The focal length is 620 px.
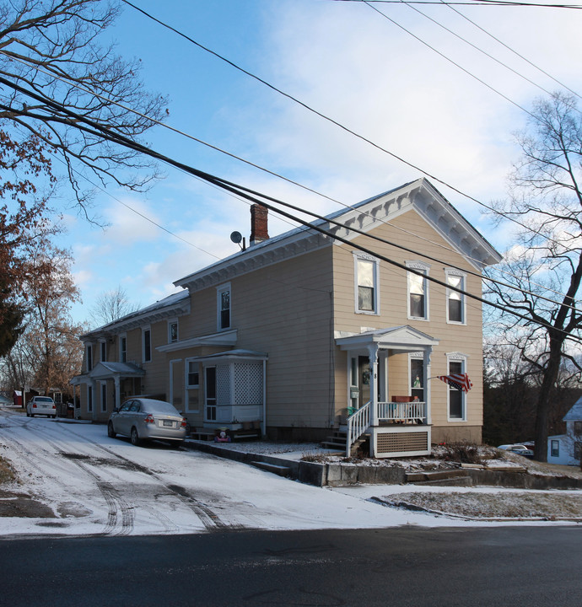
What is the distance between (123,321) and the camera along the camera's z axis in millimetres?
34062

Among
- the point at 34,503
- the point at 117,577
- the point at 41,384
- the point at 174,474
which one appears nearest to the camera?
the point at 117,577

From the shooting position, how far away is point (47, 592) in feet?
19.0

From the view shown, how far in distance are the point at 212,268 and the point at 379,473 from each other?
12034mm

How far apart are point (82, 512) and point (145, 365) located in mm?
22030

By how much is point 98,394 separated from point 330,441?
74.2 feet

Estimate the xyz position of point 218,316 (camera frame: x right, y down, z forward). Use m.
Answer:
(-2.91, 0.53, 25.17)

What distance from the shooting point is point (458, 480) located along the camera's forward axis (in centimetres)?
1622

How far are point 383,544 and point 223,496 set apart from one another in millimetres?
4396

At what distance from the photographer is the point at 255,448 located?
18.6 meters

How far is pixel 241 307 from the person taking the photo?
2362 cm

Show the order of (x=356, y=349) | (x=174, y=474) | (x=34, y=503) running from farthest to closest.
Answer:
1. (x=356, y=349)
2. (x=174, y=474)
3. (x=34, y=503)

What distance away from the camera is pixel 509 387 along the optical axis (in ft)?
182

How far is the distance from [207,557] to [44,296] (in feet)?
33.4

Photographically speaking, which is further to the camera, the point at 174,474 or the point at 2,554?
the point at 174,474

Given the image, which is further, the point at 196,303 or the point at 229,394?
the point at 196,303

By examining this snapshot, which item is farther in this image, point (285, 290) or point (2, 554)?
point (285, 290)

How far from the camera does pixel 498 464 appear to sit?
61.4ft

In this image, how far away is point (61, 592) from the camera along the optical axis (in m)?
5.81

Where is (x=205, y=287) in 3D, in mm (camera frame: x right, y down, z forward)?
(-3606, -693, 26281)

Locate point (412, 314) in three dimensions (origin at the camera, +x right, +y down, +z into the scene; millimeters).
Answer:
(4137, 360, 21328)

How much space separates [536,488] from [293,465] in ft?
25.8

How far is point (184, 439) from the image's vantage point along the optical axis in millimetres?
20531
